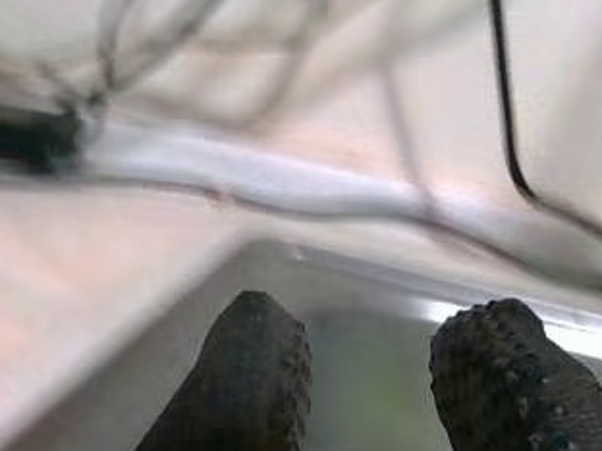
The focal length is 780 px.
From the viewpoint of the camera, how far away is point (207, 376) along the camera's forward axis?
3.11 inches

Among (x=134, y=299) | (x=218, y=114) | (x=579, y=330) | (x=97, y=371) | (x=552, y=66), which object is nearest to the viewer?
(x=97, y=371)

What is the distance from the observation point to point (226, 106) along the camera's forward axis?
524mm

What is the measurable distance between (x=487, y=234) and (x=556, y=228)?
44 mm

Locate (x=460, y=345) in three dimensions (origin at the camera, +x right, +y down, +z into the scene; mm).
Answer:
(20, 15, 95)

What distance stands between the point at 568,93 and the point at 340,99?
143 millimetres

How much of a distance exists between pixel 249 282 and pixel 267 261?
29mm

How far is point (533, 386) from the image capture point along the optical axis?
7.7 centimetres

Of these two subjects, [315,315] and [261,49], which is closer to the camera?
[315,315]

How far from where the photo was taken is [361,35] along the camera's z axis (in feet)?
1.600

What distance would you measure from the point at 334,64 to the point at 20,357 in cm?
28.6

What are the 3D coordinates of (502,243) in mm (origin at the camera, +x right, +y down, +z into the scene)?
(129, 12, 487)

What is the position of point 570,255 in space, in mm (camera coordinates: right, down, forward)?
(169, 19, 476)

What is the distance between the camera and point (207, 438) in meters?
0.069

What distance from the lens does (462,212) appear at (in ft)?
1.634

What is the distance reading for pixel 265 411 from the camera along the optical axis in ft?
0.239

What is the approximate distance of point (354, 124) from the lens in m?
0.510

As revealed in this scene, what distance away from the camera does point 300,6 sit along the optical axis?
0.487 m

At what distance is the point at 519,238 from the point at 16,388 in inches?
12.79

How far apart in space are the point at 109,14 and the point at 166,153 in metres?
0.097

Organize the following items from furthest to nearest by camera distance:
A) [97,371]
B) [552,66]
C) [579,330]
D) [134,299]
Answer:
[552,66] > [579,330] > [134,299] > [97,371]

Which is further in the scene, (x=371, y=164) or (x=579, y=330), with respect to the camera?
(x=371, y=164)

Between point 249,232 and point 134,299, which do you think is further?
point 249,232
